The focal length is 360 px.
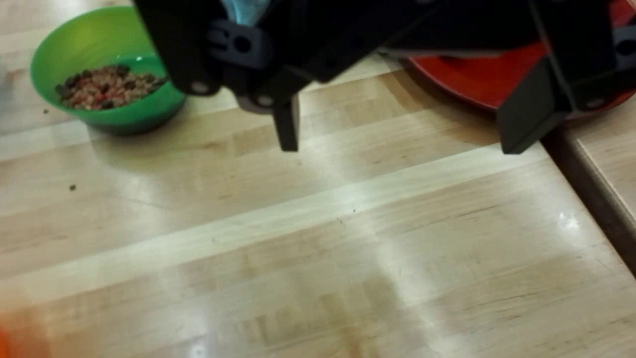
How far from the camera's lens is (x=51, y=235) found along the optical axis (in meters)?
0.295

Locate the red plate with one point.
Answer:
(480, 82)

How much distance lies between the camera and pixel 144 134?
343 millimetres

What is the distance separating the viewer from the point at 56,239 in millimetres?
293

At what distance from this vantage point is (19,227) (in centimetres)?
29.8

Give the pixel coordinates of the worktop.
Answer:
(308, 249)

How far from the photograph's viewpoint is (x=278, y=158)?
13.08 inches

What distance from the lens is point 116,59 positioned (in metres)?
0.374

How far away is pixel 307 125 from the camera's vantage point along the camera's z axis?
1.155 ft

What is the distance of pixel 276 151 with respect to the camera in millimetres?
336
